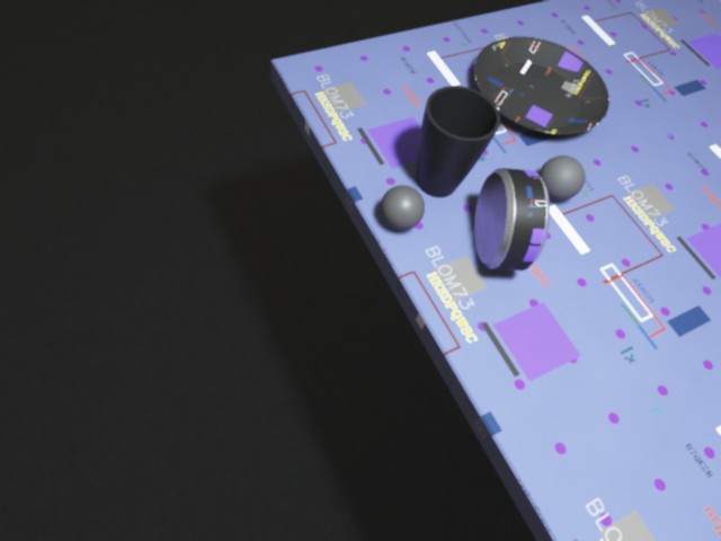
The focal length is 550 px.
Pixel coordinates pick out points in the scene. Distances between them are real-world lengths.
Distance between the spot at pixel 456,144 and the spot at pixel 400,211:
71 mm
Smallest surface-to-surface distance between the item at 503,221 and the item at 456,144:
16 mm
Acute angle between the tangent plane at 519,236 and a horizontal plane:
53 degrees
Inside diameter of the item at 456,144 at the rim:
57 mm
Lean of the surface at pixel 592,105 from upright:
57 degrees
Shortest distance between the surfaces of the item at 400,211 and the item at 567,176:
124 mm
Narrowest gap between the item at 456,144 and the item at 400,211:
20 mm
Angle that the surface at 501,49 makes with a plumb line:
52 degrees
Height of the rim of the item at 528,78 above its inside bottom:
17 mm
